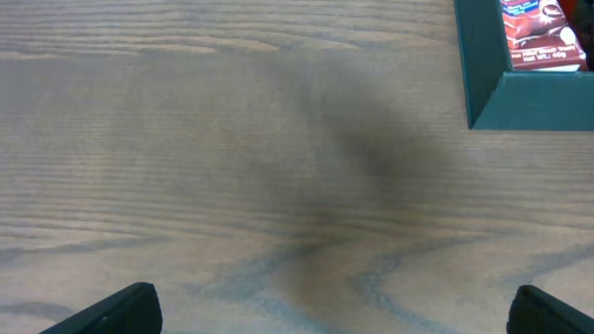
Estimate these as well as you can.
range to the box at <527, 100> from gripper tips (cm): 24.4
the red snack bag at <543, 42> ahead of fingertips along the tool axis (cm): 22.8
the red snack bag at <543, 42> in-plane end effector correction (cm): right 16.0; up 3.3
